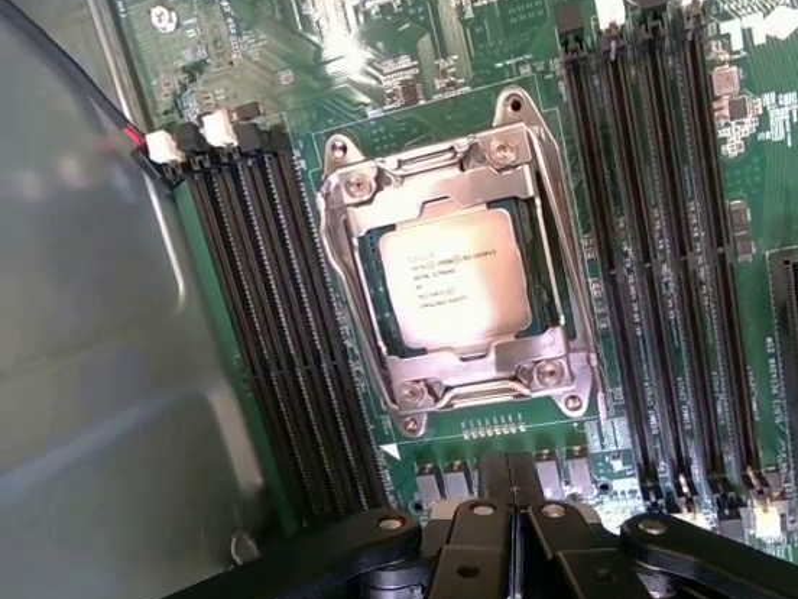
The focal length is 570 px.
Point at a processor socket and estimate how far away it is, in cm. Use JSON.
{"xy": [448, 238], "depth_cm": 17.3}
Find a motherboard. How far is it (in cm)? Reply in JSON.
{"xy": [583, 213], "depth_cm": 17.0}
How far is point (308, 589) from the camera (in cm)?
8.7
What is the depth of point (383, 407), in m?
0.196
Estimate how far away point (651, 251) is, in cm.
16.7
